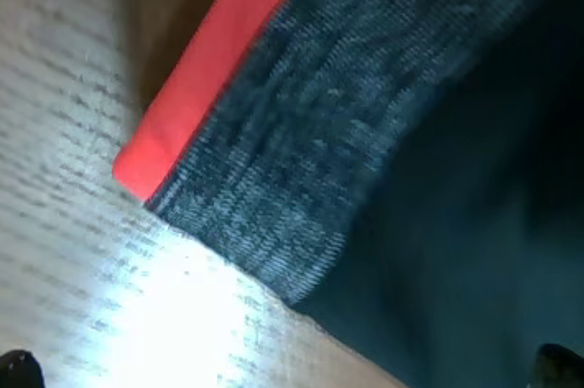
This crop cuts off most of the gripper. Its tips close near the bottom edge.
Measure the gap from the fingertips to the dark garment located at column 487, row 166. Answer in a sentence.
Distance from the claw tips to the dark garment is estimated at 0.065 m.
